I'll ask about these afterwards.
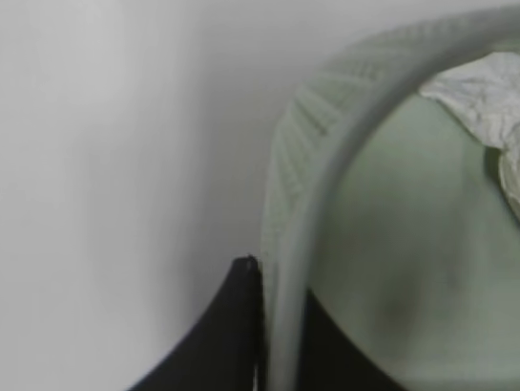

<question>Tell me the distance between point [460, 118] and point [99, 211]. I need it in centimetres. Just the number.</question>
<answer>15.7</answer>
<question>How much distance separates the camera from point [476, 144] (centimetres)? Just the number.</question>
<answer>18.0</answer>
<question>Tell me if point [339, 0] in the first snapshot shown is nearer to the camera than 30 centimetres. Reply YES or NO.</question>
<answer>YES.</answer>
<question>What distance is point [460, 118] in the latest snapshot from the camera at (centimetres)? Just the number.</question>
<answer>17.6</answer>
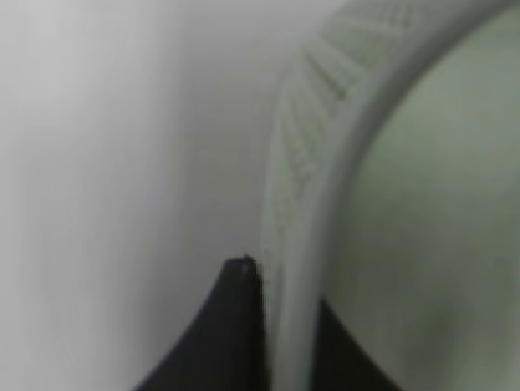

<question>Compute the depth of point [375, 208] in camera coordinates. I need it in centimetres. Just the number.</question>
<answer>19.1</answer>
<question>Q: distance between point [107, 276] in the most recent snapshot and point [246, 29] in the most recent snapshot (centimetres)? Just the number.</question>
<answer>10.1</answer>
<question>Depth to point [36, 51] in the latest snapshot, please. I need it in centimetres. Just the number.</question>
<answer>19.5</answer>
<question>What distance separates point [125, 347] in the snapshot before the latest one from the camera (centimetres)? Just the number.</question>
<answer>24.4</answer>
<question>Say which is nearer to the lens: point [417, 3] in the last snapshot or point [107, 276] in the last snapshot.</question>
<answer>point [417, 3] in the last snapshot</answer>
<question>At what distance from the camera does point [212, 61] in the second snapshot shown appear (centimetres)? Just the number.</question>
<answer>20.0</answer>
